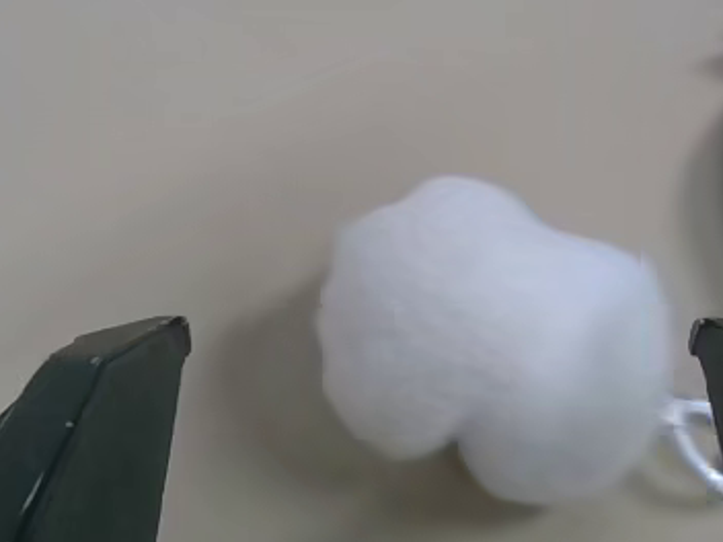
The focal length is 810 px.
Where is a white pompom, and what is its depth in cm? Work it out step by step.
Location: (489, 331)
Opposite edges: (327, 279), (665, 402)
Apparent size = √((665 − 327)² + (402 − 279)²) = 360 px
Physical size ≈ 5.9 cm
Distance from the camera = focal length × physical size / apparent size = 810 × 5.9 / 360 = 13.3 cm
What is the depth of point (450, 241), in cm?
12.9
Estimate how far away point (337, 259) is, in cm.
13.5
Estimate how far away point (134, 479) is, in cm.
8.2
